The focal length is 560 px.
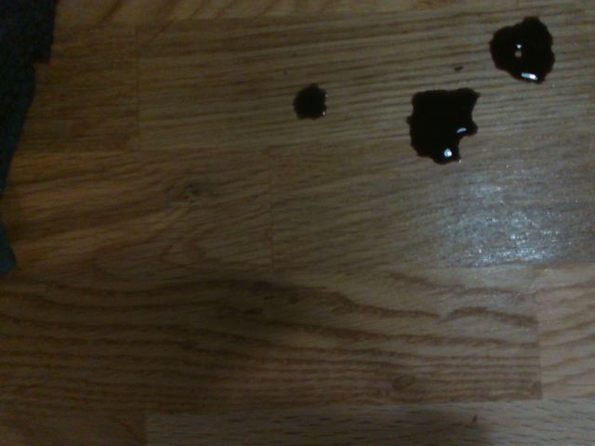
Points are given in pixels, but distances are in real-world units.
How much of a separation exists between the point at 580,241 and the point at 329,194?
0.323ft

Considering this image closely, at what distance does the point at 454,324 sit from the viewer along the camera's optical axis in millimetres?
219

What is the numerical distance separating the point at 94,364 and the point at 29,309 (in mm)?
33

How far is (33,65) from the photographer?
0.735 ft

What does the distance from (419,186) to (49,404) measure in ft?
0.545

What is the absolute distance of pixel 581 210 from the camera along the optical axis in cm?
22.1

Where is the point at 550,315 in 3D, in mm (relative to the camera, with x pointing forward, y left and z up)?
(219, -97, -38)

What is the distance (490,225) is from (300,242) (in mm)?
74

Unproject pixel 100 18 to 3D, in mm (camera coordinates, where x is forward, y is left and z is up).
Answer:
(225, 78, 79)

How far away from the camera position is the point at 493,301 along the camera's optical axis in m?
0.219

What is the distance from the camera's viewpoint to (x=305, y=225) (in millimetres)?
221

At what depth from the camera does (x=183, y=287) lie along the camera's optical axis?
0.221 metres

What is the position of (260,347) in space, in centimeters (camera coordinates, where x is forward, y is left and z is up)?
(21.9, 1.5, -5.0)

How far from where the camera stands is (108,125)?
0.734ft

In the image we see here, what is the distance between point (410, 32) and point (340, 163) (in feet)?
0.194

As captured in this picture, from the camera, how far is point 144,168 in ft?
0.731

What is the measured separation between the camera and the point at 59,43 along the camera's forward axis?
0.738 feet

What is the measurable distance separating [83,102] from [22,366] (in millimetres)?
105
